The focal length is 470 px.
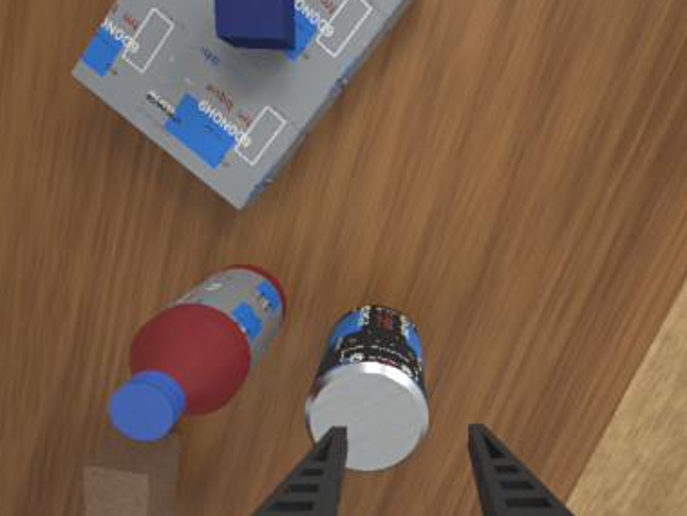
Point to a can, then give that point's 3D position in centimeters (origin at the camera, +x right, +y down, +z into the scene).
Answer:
[371, 388], at (1.9, 7.6, 26.8)

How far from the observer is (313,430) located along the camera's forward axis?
278 mm

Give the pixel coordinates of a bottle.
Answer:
[197,350]

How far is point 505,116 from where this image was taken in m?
0.329

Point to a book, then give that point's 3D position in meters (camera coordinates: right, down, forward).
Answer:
[228,86], at (-0.069, -0.108, 0.316)

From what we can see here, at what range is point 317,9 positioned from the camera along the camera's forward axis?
29.9 centimetres

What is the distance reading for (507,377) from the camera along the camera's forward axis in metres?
0.372

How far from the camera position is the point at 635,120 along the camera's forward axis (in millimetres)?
318

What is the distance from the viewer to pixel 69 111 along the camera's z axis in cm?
36.6

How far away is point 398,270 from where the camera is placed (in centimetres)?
36.3

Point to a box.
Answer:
(131, 493)

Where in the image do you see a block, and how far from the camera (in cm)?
[254,13], 27.3 cm
